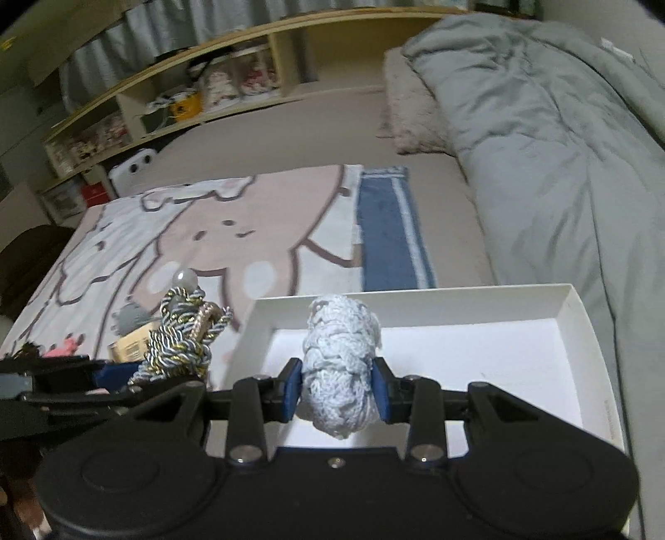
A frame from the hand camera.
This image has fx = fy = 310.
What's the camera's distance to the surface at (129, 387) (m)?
0.126 m.
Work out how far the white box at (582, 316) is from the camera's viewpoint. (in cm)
21.2 cm.
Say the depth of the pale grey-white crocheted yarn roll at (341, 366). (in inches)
4.9 in.
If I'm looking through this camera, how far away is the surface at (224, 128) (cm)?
85.4 cm.
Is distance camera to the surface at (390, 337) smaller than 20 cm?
No.
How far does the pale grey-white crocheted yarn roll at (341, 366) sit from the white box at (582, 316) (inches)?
9.2 in.
